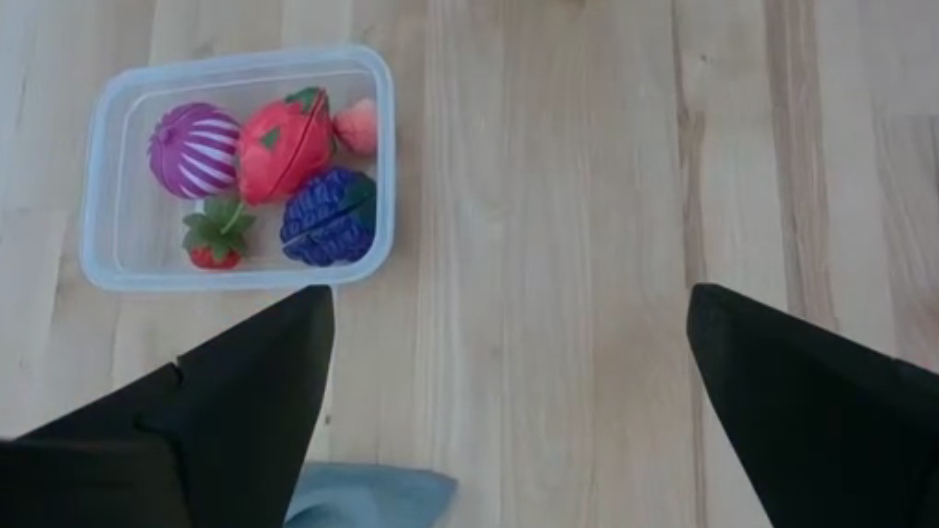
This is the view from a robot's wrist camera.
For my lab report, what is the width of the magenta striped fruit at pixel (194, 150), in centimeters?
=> 4.6cm.
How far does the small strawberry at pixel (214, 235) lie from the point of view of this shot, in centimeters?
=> 32.4cm.
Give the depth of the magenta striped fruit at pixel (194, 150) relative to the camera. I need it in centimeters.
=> 32.5cm.
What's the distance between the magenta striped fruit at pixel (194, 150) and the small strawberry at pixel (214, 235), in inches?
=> 1.9in.
